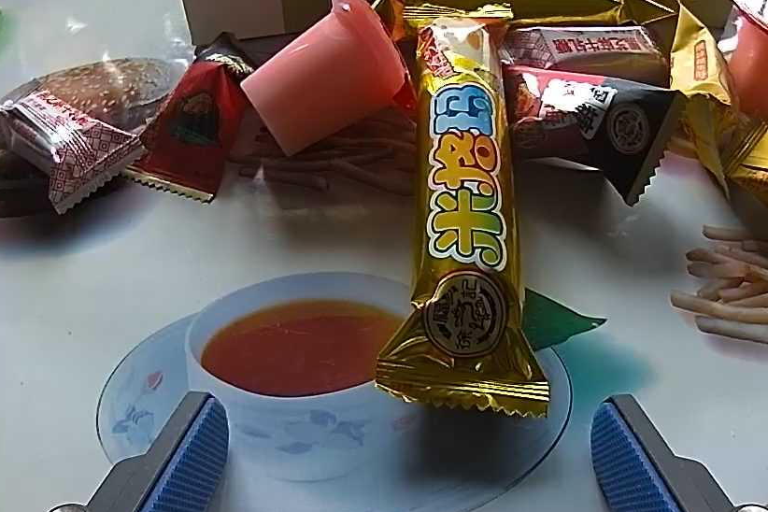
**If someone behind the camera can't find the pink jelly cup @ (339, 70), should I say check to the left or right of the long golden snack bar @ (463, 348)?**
left

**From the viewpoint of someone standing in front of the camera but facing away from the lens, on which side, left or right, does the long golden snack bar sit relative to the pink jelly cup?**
right

